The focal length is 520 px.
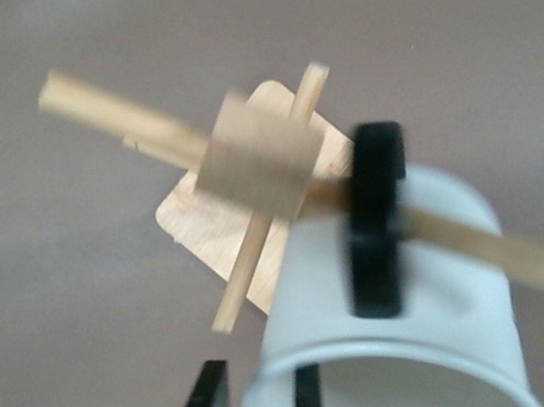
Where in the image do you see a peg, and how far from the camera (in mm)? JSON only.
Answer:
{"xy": [519, 259], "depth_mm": 136}

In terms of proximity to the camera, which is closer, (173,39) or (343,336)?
(343,336)

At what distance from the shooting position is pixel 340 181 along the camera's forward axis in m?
0.150

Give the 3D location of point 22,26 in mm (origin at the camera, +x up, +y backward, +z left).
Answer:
(158, -473, 221)

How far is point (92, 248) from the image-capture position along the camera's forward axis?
18.16 inches

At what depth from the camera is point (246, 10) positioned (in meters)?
0.467

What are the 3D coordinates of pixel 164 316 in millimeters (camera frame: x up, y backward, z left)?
(-98, -457, 93)

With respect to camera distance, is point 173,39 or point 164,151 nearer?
point 164,151

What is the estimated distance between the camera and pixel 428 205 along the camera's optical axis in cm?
16.9

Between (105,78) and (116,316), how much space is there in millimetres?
209

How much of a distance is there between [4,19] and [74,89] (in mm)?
395

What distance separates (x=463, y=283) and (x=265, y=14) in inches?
14.18

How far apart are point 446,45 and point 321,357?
385 millimetres

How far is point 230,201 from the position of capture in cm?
13.4

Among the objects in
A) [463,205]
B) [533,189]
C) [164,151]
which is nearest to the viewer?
[164,151]

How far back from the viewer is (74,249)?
1.515ft

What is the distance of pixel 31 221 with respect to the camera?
1.522ft

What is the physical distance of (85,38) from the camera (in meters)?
0.470
